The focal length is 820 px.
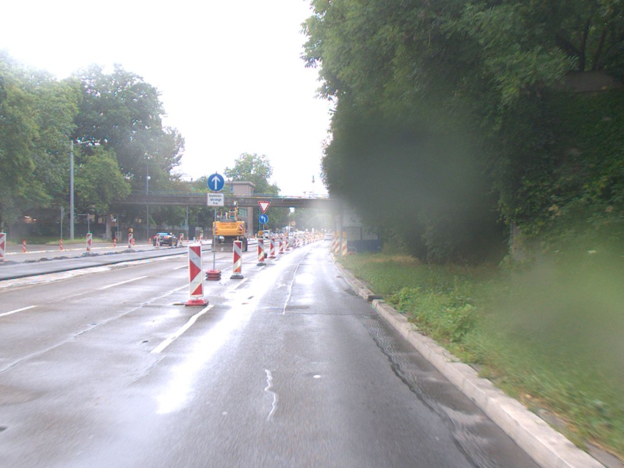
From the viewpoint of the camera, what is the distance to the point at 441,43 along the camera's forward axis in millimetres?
18304

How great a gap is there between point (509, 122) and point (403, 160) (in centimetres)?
1109

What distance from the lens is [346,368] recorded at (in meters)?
9.36

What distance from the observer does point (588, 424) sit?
600 centimetres

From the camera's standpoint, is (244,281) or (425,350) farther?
(244,281)

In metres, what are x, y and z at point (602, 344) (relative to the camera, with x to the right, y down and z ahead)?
(2.85, 1.03, 8.02)

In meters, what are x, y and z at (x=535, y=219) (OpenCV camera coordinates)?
(4.46, -0.27, 16.29)

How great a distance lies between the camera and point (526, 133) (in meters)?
15.8

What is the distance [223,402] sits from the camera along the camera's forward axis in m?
7.51

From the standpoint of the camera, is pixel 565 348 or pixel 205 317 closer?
pixel 565 348

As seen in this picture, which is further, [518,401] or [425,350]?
[425,350]

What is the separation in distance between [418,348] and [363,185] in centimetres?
1874

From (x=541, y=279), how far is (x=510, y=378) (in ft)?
29.9

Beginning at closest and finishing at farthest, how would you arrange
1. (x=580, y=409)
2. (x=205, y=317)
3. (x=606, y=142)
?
(x=580, y=409) → (x=205, y=317) → (x=606, y=142)

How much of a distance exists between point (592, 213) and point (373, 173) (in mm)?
16757

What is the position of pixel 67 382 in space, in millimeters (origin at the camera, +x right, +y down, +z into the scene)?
(-2496, 1447, 8388)

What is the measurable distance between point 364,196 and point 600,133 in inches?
542

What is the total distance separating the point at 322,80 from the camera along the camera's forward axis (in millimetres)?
28996

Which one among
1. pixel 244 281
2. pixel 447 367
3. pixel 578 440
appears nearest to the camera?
pixel 578 440

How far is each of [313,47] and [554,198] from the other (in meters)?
7.57

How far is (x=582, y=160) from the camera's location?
16177 mm

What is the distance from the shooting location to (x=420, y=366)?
966 cm

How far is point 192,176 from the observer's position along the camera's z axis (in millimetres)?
27788
